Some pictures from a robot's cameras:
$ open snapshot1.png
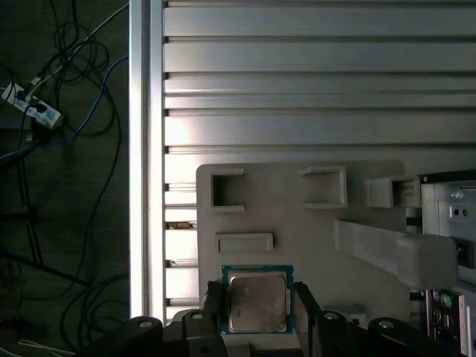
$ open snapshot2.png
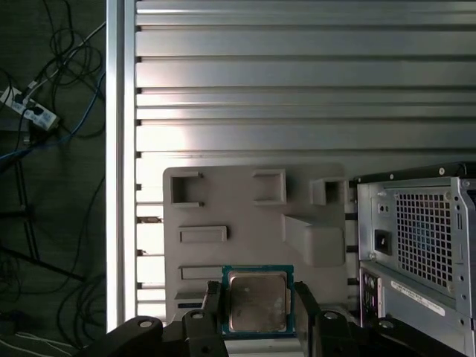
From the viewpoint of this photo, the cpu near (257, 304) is 152 mm away.
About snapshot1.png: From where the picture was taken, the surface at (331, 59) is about 318 mm away.
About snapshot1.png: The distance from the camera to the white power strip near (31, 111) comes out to 1097 mm.
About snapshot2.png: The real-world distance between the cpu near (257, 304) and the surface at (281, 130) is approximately 252 mm.
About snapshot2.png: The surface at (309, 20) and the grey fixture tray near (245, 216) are 259 mm apart.
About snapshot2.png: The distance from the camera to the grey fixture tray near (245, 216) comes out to 353 mm.
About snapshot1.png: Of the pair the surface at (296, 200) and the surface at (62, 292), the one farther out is the surface at (62, 292).
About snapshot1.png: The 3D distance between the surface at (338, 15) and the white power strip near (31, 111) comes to 1185 mm.
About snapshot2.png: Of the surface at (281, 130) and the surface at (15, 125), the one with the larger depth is the surface at (15, 125).
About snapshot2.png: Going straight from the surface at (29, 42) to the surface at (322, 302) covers 1479 mm.
